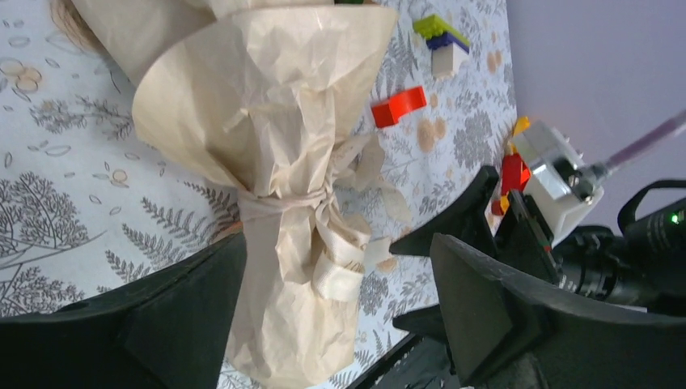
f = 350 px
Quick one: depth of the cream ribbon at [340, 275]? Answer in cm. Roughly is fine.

24 centimeters

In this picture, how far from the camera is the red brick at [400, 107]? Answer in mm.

405 millimeters

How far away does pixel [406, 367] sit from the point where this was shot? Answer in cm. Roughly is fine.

42 centimeters

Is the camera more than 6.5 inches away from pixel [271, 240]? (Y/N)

Y

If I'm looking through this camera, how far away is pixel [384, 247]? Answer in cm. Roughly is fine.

40 centimeters

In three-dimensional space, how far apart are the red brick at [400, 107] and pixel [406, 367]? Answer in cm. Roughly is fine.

31 centimeters

